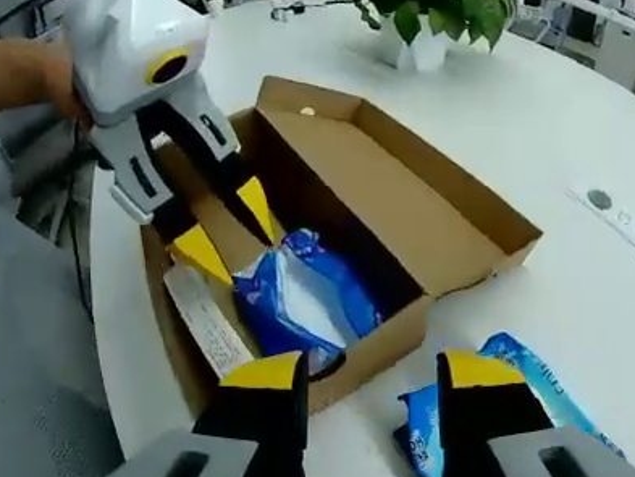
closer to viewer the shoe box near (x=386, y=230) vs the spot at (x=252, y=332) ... The shoe box near (x=386, y=230).
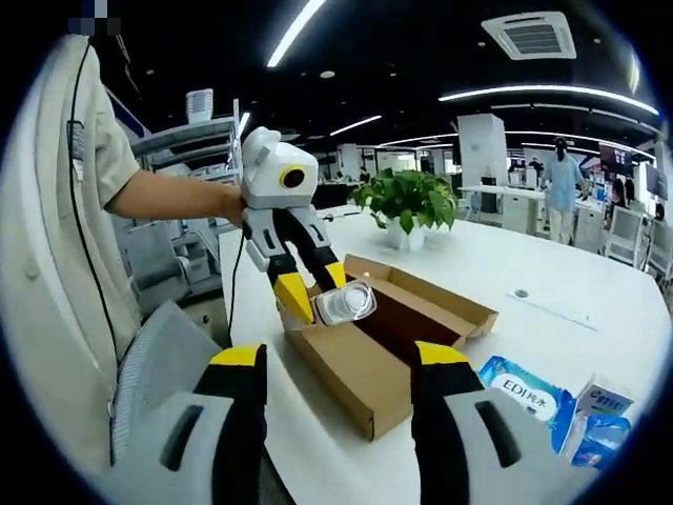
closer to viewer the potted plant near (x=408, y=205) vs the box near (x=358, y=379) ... The box.
